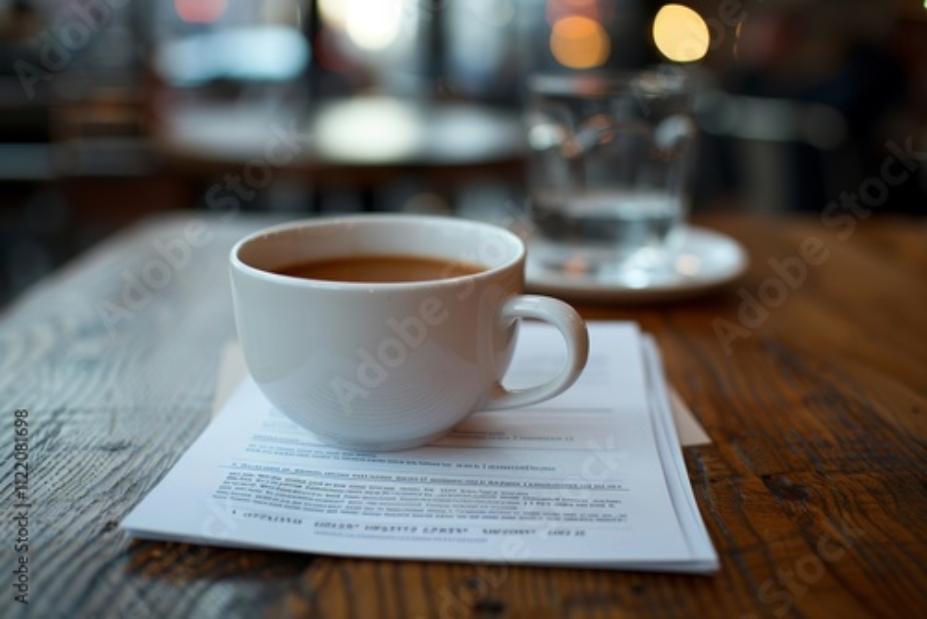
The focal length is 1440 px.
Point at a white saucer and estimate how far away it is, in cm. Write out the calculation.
Pixel: (655, 286)
Endpoints: (529, 291), (748, 260)
Apparent size = sqrt((748 - 529)^2 + (291 - 260)^2) = 221 px
Actual size: about 10.9 cm
Distance = focal length * actual size / apparent size = 1440 * 10.9 / 221 = 71.0 cm
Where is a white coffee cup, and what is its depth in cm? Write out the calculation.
Pixel: (390, 328)
Endpoints: (238, 321), (586, 340)
Apparent size = sqrt((586 - 238)^2 + (340 - 321)^2) = 349 px
Actual size: about 11.8 cm
Distance = focal length * actual size / apparent size = 1440 * 11.8 / 349 = 48.7 cm
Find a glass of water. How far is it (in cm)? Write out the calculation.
Pixel: (609, 169)
Endpoints: (596, 278), (622, 75)
Apparent size = sqrt((622 - 596)^2 + (278 - 75)^2) = 205 px
Actual size: about 10.6 cm
Distance = focal length * actual size / apparent size = 1440 * 10.6 / 205 = 74.5 cm
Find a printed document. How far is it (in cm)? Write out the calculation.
Pixel: (460, 479)
Endpoints: (126, 517), (683, 462)
Apparent size = sqrt((683 - 126)^2 + (517 - 462)^2) = 560 px
Actual size: about 18.7 cm
Distance = focal length * actual size / apparent size = 1440 * 18.7 / 560 = 48.1 cm
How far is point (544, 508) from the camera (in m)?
0.467
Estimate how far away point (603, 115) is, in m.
0.724
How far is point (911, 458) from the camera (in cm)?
51.8
